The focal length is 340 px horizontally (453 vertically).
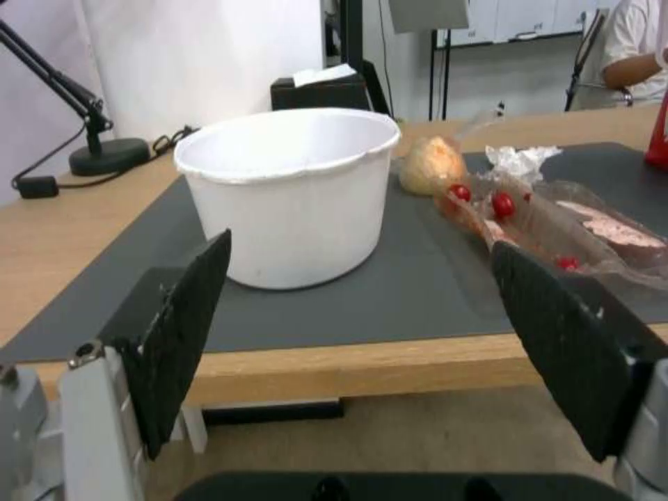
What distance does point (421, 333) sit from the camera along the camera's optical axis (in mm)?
248

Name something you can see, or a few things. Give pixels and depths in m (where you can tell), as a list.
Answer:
- clear bag (432, 163)
- white bowl (291, 191): 0.248 m

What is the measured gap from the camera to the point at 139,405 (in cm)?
7.4

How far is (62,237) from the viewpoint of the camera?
0.418 m

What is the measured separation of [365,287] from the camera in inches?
11.57

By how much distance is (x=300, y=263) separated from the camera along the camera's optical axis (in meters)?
0.281

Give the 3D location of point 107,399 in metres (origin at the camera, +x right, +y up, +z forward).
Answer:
(-0.043, -0.021, 0.062)

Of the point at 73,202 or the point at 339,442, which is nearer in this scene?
the point at 73,202

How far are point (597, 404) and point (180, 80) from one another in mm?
884

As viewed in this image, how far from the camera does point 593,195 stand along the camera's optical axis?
392mm

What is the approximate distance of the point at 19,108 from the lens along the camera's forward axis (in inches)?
29.38

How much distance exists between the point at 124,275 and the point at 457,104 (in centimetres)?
287.8

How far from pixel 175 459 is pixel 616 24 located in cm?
236.8

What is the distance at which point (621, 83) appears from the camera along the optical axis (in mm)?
1553

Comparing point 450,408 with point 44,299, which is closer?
point 44,299

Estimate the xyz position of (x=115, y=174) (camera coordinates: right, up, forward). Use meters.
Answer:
(-0.405, 0.106, 0.613)

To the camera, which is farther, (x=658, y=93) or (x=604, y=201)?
(x=658, y=93)

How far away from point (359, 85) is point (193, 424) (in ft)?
2.990
